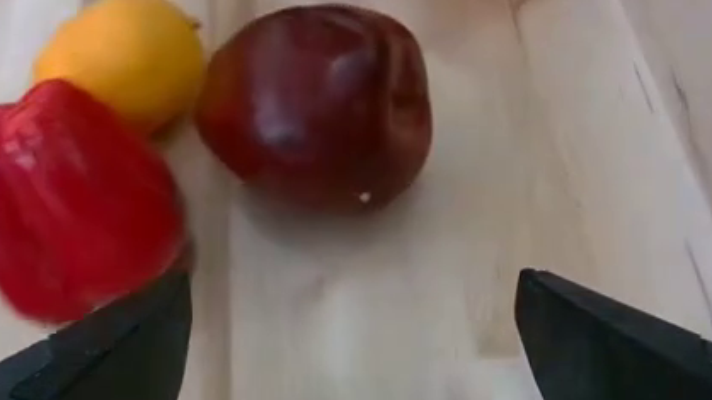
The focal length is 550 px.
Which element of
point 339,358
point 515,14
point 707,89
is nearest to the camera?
point 339,358

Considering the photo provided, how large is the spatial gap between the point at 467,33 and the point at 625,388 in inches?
7.88

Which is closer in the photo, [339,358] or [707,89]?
[339,358]

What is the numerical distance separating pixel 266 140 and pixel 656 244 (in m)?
0.142

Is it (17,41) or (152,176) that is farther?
(17,41)

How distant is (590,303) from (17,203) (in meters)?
0.161

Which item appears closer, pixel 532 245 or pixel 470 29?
pixel 532 245

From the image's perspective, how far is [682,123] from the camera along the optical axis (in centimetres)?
22.2

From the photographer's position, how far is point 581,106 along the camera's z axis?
9.06 inches

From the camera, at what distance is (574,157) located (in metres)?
0.221

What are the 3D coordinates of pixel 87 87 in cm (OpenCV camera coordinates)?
(-10.4, -4.4, 20.4)

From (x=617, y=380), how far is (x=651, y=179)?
156 mm

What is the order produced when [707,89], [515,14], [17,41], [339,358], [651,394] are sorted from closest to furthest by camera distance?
[651,394] < [339,358] < [707,89] < [515,14] < [17,41]

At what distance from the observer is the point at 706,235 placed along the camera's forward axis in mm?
204

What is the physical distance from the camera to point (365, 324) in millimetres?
202

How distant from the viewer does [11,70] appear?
27.6 cm

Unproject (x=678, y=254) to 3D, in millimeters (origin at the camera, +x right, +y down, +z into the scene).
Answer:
(112, 19, 202)

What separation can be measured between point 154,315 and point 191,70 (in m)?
0.166

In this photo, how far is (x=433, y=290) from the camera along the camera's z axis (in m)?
0.205

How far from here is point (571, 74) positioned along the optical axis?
0.237 meters

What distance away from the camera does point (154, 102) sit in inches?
8.60

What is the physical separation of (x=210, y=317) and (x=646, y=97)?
0.192m

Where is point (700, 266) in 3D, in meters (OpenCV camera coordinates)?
(0.118, 0.023, 0.199)
